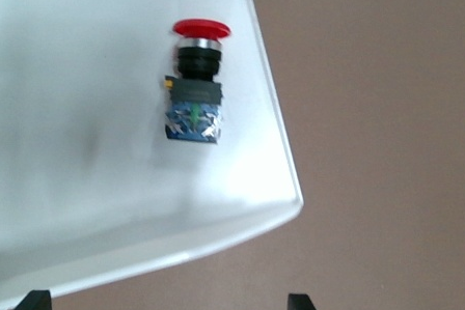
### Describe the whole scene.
A red mushroom-shaped push button with a black collar and a partly clear, bluish body lies in a shallow white tray-like container with a rounded corner. The container rests on a plain brown surface. Two dark gripper tips show at the bottom edge of the photo.

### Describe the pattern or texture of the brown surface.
It is plain and mostly uniform, with no obvious pattern.

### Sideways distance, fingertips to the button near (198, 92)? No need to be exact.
0.01 m to the right

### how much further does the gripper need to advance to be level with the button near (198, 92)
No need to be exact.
roughly 0.10 m

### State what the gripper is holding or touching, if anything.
Nothing; the gripper looks empty.

